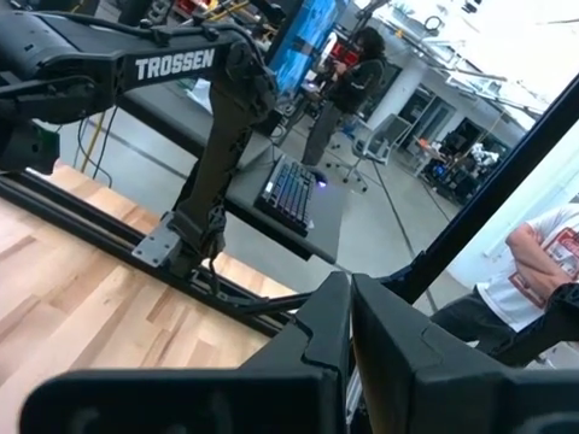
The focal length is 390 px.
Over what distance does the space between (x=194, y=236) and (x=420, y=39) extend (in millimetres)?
4988

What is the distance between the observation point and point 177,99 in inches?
42.19

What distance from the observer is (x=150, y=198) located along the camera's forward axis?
8.299ft

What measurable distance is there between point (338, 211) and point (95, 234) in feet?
2.576

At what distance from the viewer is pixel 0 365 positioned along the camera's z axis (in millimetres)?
458

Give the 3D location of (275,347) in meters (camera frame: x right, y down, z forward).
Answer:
(-0.002, 0.021, 0.064)

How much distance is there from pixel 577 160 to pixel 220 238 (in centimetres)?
393.0

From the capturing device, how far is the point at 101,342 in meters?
0.546

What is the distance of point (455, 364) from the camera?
5.7 centimetres

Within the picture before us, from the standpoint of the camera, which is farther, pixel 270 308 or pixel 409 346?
pixel 270 308

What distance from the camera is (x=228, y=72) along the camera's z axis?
1.469 ft

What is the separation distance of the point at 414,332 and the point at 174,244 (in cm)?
71.4

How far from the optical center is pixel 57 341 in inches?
20.25

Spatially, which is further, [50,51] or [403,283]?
[403,283]

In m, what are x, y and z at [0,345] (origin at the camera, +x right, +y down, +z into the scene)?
(-0.338, 0.151, 0.475)

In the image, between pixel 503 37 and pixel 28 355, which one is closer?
pixel 28 355

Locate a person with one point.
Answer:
[578,271]

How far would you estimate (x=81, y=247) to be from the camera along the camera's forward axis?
667 mm
